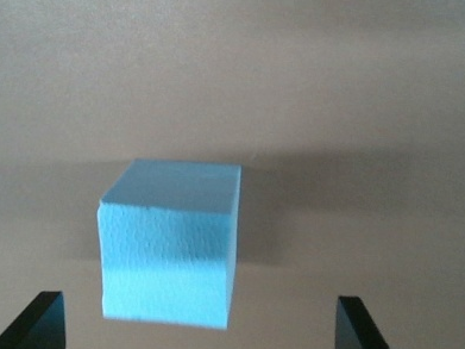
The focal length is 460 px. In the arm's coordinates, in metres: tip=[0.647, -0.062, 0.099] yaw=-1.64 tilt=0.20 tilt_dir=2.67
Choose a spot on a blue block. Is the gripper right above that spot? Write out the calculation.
Blue block: pixel (168, 245)
Where the gripper would land: (214, 259)
Error right in the picture ≈ -0.020 m
Error up in the picture ≈ 0.006 m
Picture right, in the arm's axes = (cos(yaw), sin(yaw)) = (cos(-1.64), sin(-1.64)) = (-0.069, -0.998)
Picture up, in the arm's axes = (-sin(yaw), cos(yaw)) = (0.998, -0.069)
Move = error right * picture right + error up * picture up = -0.020 * (-0.069, -0.998) + 0.006 * (0.998, -0.069) = (0.007, 0.020) m
Goal = tip + move = (0.647, -0.062) + (0.007, 0.020) = (0.654, -0.042) m
Distance to move = sqrt(0.007^2 + 0.020^2) = 0.021 m
Lined up (within 0.02 m)? 0.021 >= 0.02, so no
